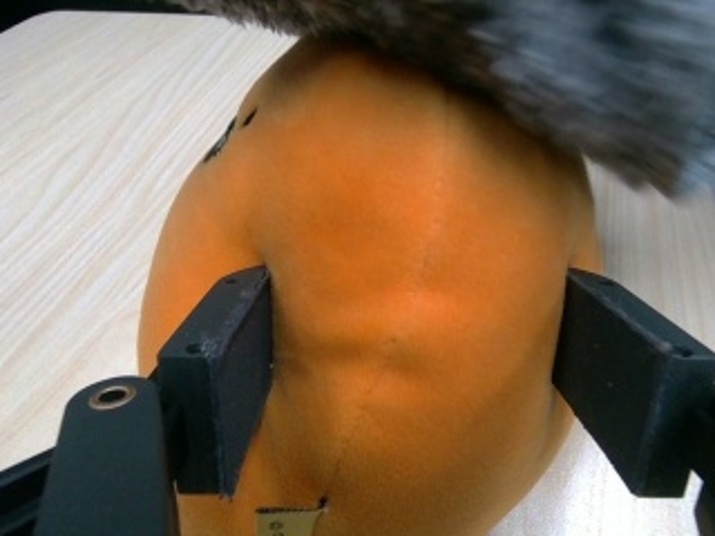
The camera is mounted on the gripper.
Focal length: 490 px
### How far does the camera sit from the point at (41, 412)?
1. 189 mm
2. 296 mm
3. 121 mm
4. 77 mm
1

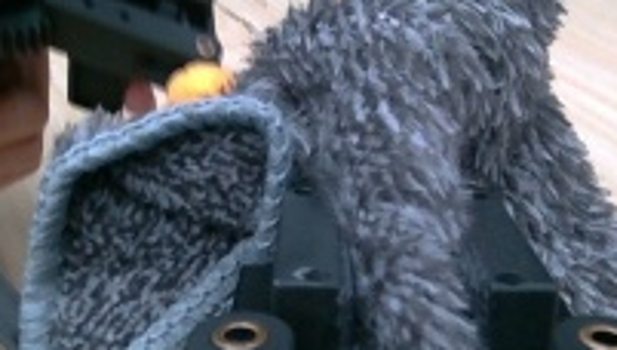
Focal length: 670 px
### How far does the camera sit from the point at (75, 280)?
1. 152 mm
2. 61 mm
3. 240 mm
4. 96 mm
4

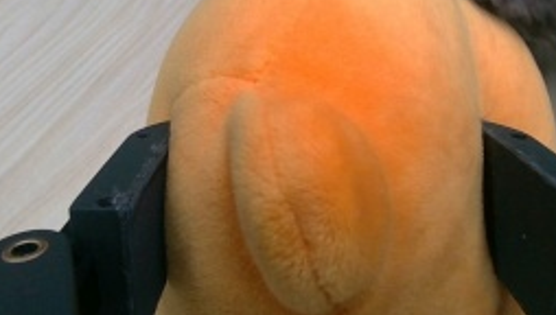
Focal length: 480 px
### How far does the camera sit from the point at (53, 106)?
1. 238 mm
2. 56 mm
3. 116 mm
1

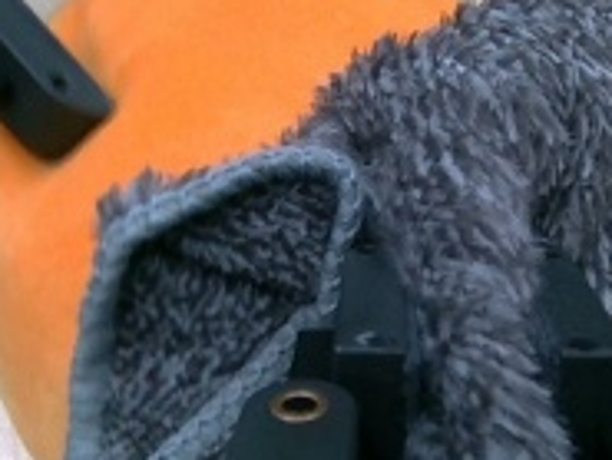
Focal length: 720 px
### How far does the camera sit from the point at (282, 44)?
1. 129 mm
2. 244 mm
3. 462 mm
1

